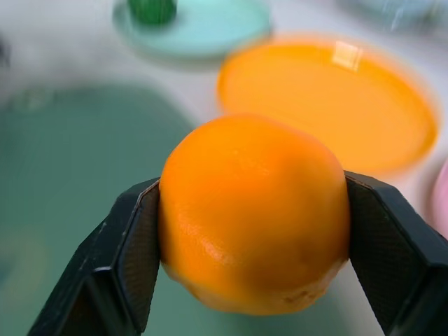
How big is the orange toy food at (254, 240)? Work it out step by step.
Physical span ≈ 5.8 cm
Endpoints: (254, 115), (254, 314)
Span in pixels = 314 − 115 = 199 px
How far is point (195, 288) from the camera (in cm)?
7.6
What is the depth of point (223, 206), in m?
0.073
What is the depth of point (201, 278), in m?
0.073
